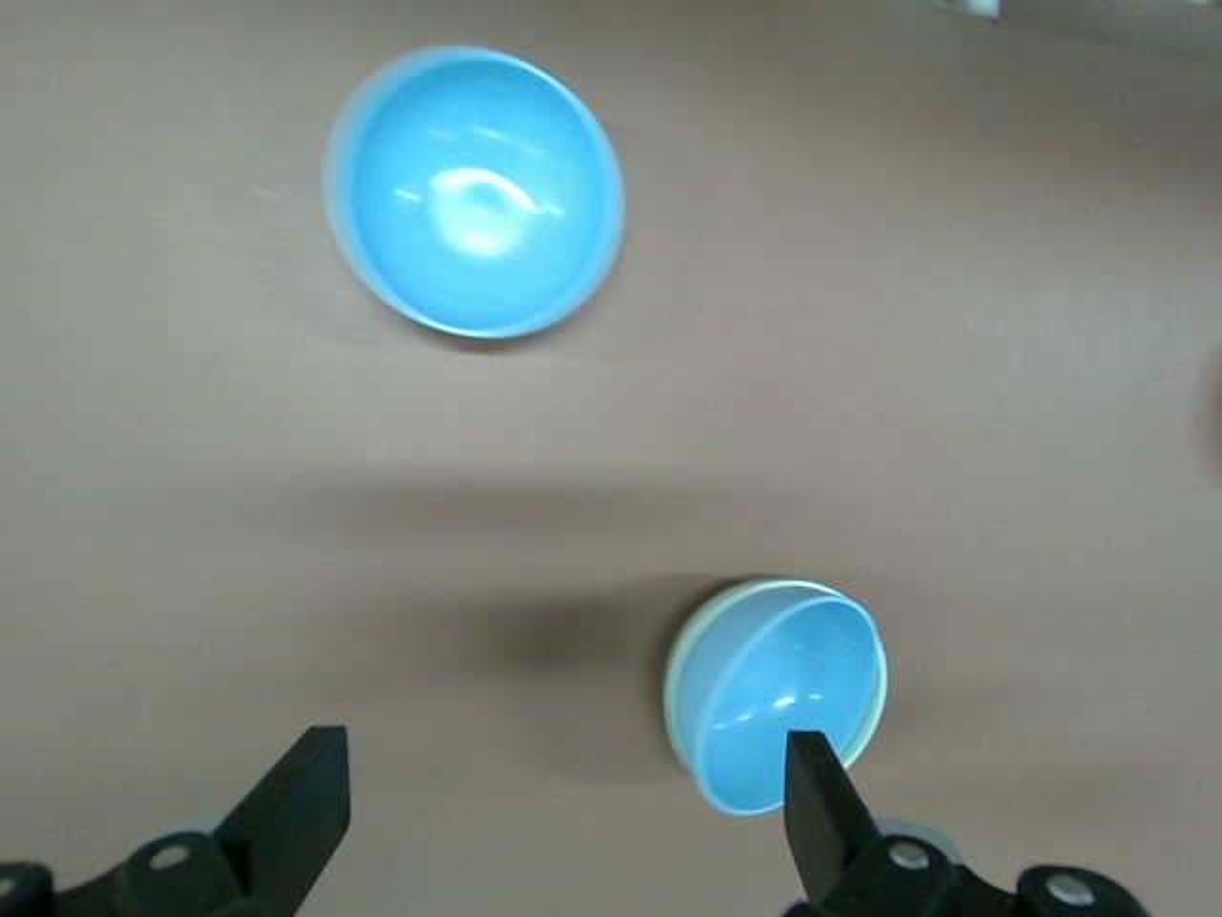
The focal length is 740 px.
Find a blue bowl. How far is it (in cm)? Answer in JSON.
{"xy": [472, 182], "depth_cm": 39.3}
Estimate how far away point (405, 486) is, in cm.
41.3
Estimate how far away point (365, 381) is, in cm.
40.1
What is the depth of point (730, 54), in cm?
41.8
